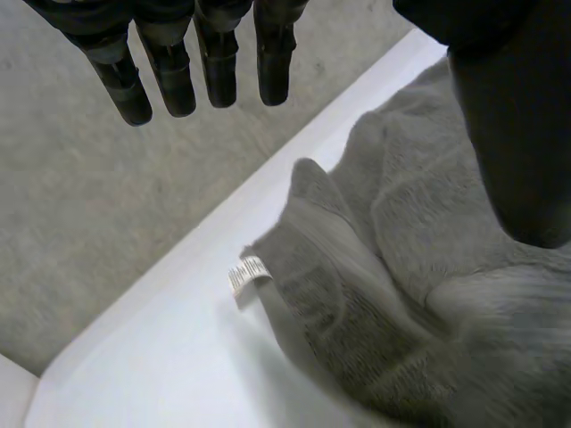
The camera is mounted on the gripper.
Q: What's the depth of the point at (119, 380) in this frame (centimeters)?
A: That's 37.2 centimeters.
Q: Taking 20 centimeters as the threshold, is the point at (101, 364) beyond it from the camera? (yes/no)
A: Yes.
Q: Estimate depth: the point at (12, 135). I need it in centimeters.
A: Its depth is about 53.1 centimeters.
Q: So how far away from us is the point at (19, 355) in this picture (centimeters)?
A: 57.0 centimeters from the camera.
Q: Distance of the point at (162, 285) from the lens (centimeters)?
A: It's 52.5 centimeters away.
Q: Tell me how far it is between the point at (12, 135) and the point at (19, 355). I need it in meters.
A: It comes to 0.355 meters.
